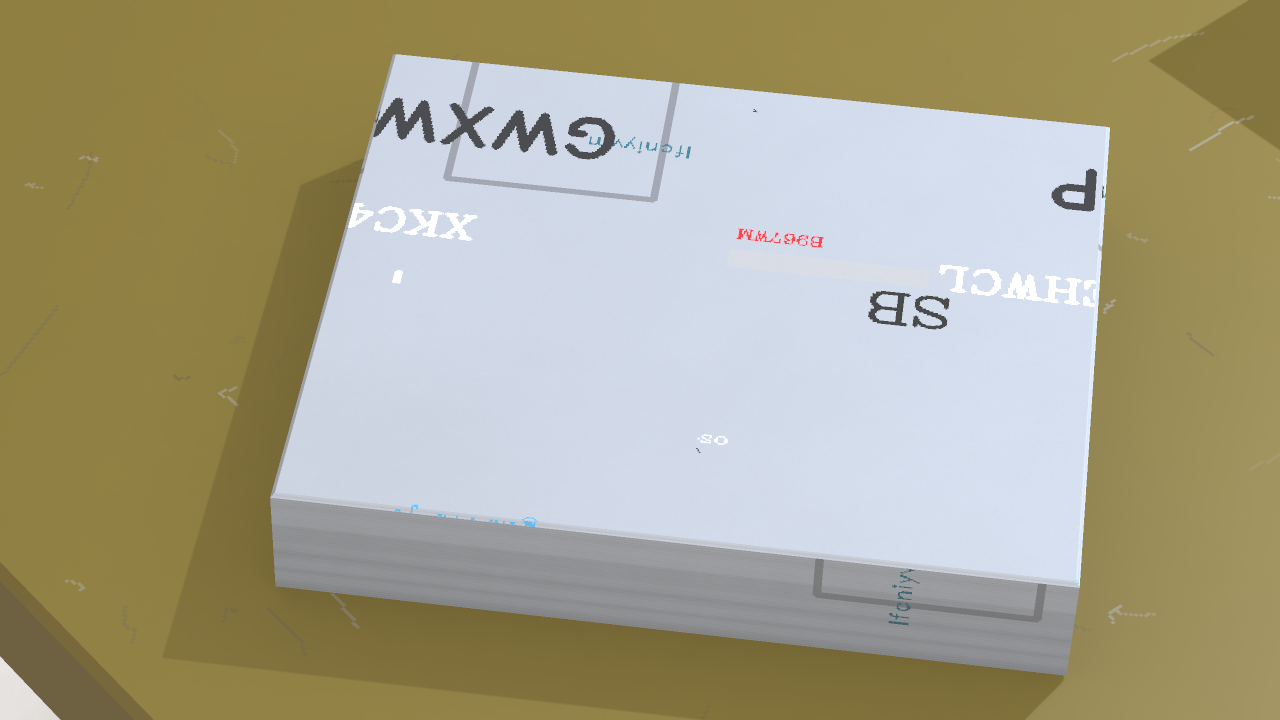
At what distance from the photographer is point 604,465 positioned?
753 mm

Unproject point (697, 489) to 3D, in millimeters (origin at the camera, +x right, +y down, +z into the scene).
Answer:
(11, 25, 749)

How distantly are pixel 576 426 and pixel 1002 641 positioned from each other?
93 mm

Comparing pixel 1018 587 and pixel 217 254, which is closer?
pixel 1018 587

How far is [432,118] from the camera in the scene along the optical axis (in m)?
0.827

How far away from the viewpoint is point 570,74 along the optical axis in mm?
838

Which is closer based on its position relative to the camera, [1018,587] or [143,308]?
[1018,587]

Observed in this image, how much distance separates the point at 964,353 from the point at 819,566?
0.211ft

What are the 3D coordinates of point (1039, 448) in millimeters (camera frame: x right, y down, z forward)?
(78, 17, 760)

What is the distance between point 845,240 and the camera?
80.2cm

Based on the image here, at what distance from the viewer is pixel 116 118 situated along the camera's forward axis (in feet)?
2.838

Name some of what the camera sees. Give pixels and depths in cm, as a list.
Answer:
- box [706,365]: 77.4 cm

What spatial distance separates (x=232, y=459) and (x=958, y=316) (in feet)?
0.493

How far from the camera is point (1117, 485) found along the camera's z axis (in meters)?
0.790

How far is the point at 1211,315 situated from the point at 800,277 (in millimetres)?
96

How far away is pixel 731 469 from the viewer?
2.472 feet

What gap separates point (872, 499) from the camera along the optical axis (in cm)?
74.9
